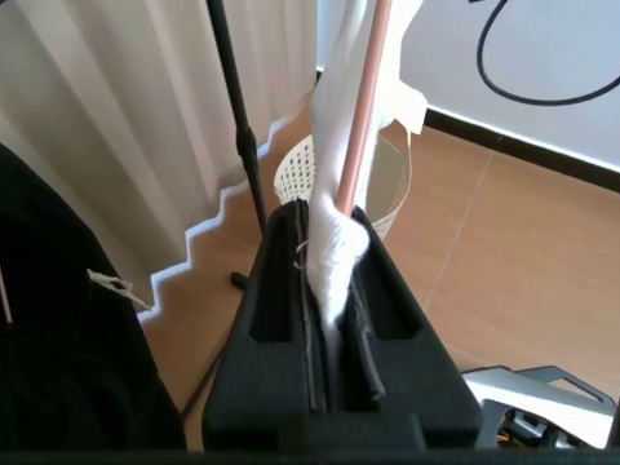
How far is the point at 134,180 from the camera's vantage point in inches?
40.69

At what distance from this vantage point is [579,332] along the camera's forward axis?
127.5 cm

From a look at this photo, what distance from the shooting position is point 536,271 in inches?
54.11

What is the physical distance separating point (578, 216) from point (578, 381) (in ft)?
2.14

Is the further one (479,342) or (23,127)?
(479,342)

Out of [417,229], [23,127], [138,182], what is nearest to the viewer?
[23,127]

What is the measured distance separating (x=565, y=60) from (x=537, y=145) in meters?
0.33

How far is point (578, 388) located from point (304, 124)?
1238 mm

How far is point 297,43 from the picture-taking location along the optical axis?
4.702 ft

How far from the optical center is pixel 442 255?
1422mm

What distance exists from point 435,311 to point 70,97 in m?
1.14

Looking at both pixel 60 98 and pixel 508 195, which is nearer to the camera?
pixel 60 98

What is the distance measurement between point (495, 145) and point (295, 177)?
2.590 feet

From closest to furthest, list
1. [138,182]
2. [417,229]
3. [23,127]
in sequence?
[23,127] < [138,182] < [417,229]

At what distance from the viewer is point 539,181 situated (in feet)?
5.04

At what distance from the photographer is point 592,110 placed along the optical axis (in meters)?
1.30

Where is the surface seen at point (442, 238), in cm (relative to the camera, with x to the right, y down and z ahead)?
(44.9, 2.0, 145.4)

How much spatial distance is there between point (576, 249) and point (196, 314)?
1252mm

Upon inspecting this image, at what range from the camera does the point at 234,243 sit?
146.0 centimetres

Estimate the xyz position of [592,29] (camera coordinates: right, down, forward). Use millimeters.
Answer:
(741, -536, 1137)

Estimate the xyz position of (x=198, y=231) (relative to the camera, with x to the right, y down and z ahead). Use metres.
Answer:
(-0.395, -0.002, 1.452)

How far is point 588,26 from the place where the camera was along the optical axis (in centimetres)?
113.7

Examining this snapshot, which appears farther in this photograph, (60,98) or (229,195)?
(229,195)
